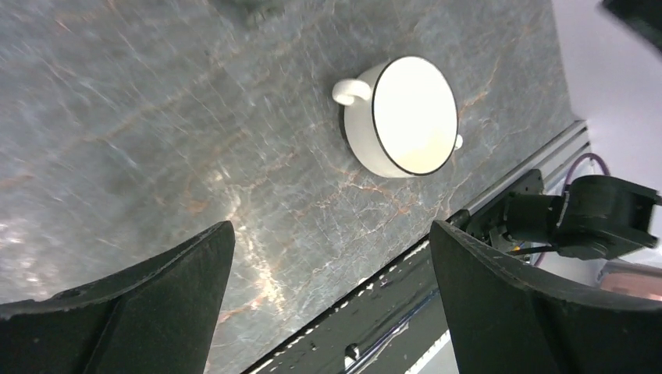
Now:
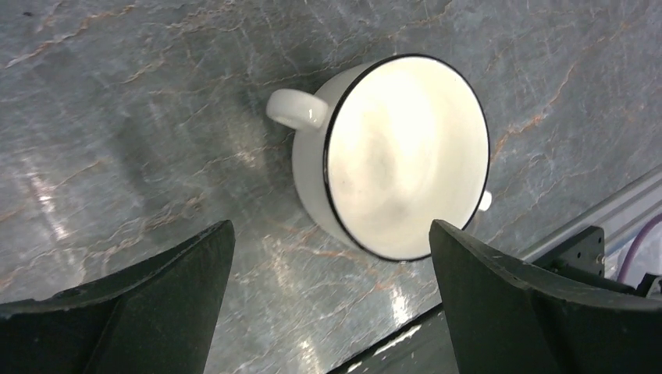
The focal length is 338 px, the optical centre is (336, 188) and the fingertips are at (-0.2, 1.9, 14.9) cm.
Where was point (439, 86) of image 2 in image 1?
[425, 74]
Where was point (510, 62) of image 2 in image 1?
[458, 59]
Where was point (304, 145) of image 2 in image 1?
[355, 113]
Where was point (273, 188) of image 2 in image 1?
[332, 146]
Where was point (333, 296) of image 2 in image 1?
[374, 217]
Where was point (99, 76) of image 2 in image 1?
[239, 84]
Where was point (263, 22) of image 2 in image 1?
[316, 47]
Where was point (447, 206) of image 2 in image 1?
[438, 145]
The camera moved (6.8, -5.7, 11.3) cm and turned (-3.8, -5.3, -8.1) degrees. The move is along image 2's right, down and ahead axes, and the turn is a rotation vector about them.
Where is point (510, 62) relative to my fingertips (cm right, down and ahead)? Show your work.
Same point in image 1: (458, 59)
Lens distortion: small
With the camera's turn undone = (458, 59) rotated by (3.8, 5.3, 8.1) degrees = (519, 49)
Parallax in y = 49 - 62 = -13 px
Pixels from centre = 49 - 188 = -139 px
Depth = (focal length * move down - pixels from centre * move ahead) / parallax = (338 * (-5.7) - (-139) * 11.3) / (-13) = (-1926.6 - (-1570.7)) / (-13) = -355.9 / (-13) = 27.4 cm
Right of the camera ~ 14.3 cm
Down from the camera ~ -10.3 cm
From the fingertips = (right, down, depth) - fingertips = (14.3, -10.3, 27.4) - (-0.2, 1.9, 14.9) = (14.5, -12.2, 12.5) cm
Between the fingers? no
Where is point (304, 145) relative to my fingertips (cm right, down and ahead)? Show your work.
Same point in image 1: (355, 113)
Lens distortion: small
With the camera's turn undone = (355, 113) rotated by (3.8, 5.3, 8.1) degrees = (399, 94)
Parallax in x = 399 - 304 = 95 px
Pixels from centre = 399 - 336 = 63 px
Depth = (focal length * move right - pixels from centre * move ahead) / parallax = (338 * 6.8 - 63 * 11.3) / 95 = (2298.4 - 711.9) / 95 = 1586.5 / 95 = 16.7 cm
Right of the camera = (x - centre x) * depth / focal length = (304 - 336) * 16.7 / 338 = -1.6 cm
Down from the camera = (y - centre y) * depth / focal length = (145 - 188) * 16.7 / 338 = -2.1 cm
From the fingertips = (right, down, depth) - fingertips = (-1.6, -2.1, 16.7) - (-0.2, 1.9, 14.9) = (-1.4, -4.0, 1.8) cm
Between the fingers? no
